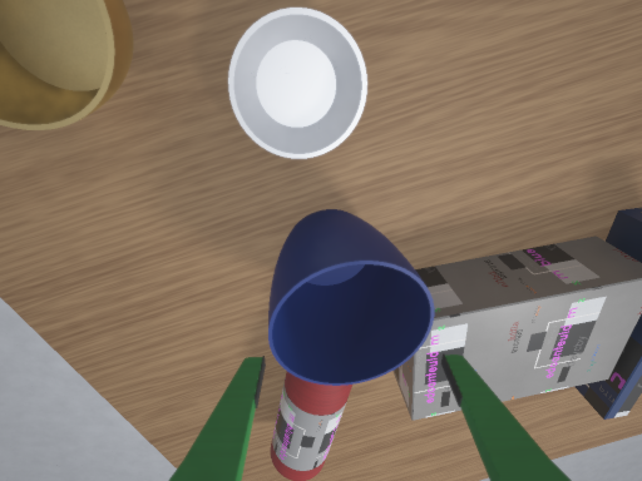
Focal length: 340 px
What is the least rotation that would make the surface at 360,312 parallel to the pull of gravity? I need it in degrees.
10

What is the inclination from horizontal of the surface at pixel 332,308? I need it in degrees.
77

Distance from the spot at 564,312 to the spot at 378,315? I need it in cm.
11.0

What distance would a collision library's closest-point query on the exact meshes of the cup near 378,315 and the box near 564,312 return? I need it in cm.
1.2

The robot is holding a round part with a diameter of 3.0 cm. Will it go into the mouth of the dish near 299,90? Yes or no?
yes

